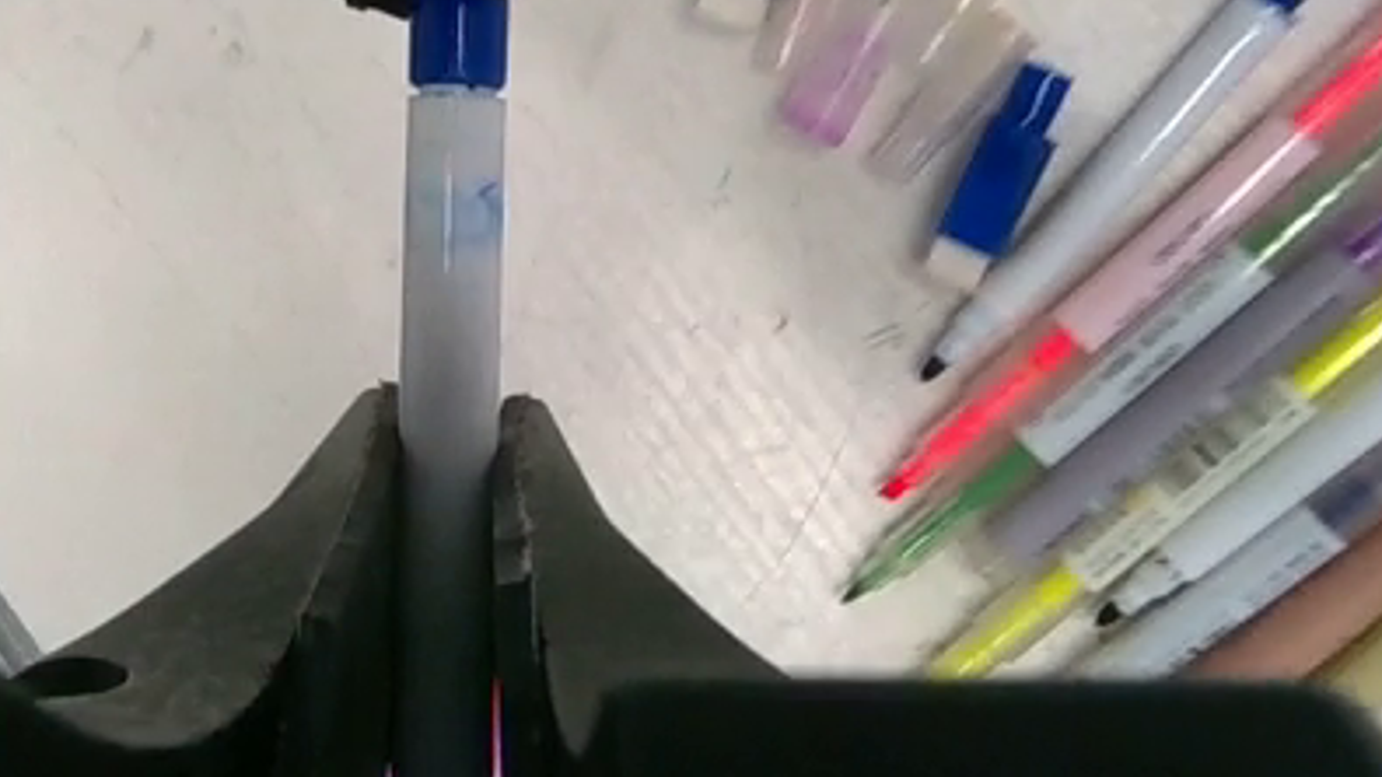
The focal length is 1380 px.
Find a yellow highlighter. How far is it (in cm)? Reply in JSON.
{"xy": [1184, 502], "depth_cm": 23.2}
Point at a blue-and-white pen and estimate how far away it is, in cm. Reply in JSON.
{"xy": [460, 29], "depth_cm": 12.2}
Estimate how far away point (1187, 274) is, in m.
0.228
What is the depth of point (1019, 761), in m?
0.033
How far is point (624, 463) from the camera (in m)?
0.272
